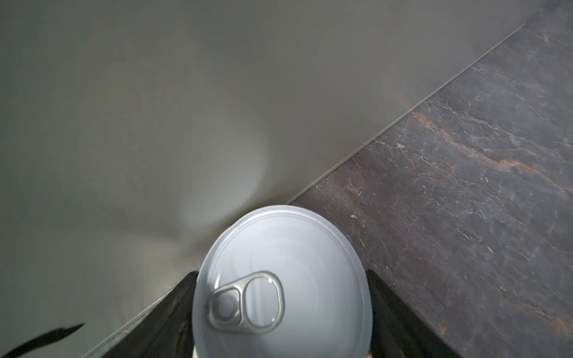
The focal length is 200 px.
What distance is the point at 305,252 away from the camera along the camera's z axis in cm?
9.7

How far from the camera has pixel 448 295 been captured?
14.1 centimetres

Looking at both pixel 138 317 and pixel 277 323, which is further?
pixel 138 317

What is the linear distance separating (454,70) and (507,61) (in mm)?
94

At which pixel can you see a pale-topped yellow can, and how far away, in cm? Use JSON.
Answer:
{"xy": [280, 279], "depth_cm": 9.1}

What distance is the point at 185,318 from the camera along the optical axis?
0.263ft

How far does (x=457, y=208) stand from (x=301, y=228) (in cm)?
14.7

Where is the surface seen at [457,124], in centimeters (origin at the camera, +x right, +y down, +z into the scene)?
(17.0, -4.2, 19.4)

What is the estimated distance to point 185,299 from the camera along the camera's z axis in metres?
0.08

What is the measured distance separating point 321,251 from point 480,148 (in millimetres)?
194

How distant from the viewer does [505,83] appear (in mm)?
213

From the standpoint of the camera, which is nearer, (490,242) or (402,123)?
(490,242)

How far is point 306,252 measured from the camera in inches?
3.84

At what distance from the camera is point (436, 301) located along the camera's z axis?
139mm

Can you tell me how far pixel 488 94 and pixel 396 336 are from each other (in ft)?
0.84

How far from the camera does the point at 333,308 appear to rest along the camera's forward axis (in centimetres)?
8.4

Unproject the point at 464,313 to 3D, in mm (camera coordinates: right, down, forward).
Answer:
(125, 91, 137)

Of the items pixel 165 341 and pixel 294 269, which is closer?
pixel 165 341
